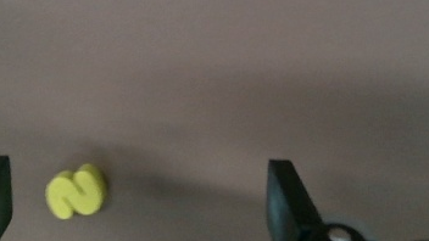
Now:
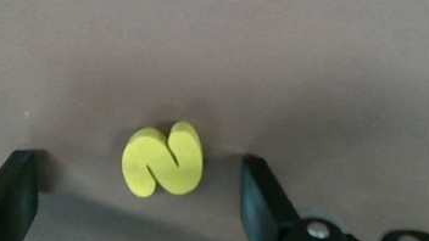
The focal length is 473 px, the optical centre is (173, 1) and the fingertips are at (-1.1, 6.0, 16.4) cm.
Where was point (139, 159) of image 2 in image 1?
[57, 193]
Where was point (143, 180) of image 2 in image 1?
[63, 208]
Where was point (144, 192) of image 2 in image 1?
[64, 216]
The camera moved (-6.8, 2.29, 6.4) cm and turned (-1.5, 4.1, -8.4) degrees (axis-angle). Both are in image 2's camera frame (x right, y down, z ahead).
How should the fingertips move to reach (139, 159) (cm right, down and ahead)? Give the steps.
In image 1: (57, 193)
Lens distortion: small
Without the rotation = (57, 193) rotated by (1.5, -4.1, 8.4) degrees = (-5, 161)
Parallax in x = -5 − 139 = -144 px
Pixels from centre = -5 − 173 = -178 px
Depth = (focal length × move right − pixels from centre × move ahead) ÷ parallax = (473 × (-6.8) − (-178) × 6.4) ÷ (-144) = (-3216.4 − (-1139.2)) ÷ (-144) = -2077.2 ÷ (-144) = 14.4 cm
Right of the camera = (x − centre x) × depth ÷ focal length = (139 − 173) × 14.4 ÷ 473 = -1.0 cm
Down from the camera = (y − centre y) × depth ÷ focal length = (159 − 1) × 14.4 ÷ 473 = 4.8 cm
Offset = (right, down, depth) − fingertips = (-1.0, 4.8, 14.4) − (-1.1, 6.0, 16.4) = (0.1, -1.2, -2.0) cm
Between the fingers? maybe
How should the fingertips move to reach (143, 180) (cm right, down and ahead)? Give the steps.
In image 1: (63, 208)
Lens distortion: small
Without the rotation = (63, 208) rotated by (1.5, -4.1, 8.4) degrees = (-1, 177)
Parallax in x = -1 − 143 = -144 px
Pixels from centre = -1 − 173 = -174 px
Depth = (focal length × move right − pixels from centre × move ahead) ÷ parallax = (473 × (-6.8) − (-174) × 6.4) ÷ (-144) = (-3216.4 − (-1113.6)) ÷ (-144) = -2102.8 ÷ (-144) = 14.6 cm
Right of the camera = (x − centre x) × depth ÷ focal length = (143 − 173) × 14.6 ÷ 473 = -0.9 cm
Down from the camera = (y − centre y) × depth ÷ focal length = (180 − 1) × 14.6 ÷ 473 = 5.5 cm
Offset = (right, down, depth) − fingertips = (-0.9, 5.5, 14.6) − (-1.1, 6.0, 16.4) = (0.2, -0.5, -1.8) cm
Between the fingers? yes
